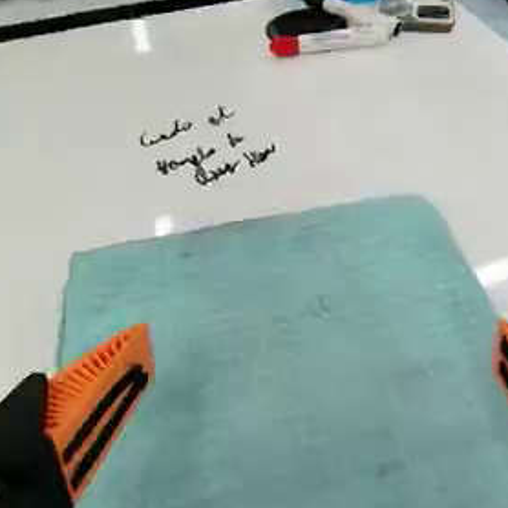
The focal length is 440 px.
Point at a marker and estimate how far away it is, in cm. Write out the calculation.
Pixel: (357, 37)
Opposite edges: (269, 48), (396, 32)
Apparent size = √((396 − 269)² + (48 − 32)²) = 128 px
Actual size ≈ 13.3 cm
Distance = focal length × actual size / apparent size = 440 × 13.3 / 128 = 45.7 cm
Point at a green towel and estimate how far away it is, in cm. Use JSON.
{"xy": [324, 485], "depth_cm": 20.0}
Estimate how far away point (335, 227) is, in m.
0.298
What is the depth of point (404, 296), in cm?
26.4
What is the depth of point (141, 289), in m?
0.264
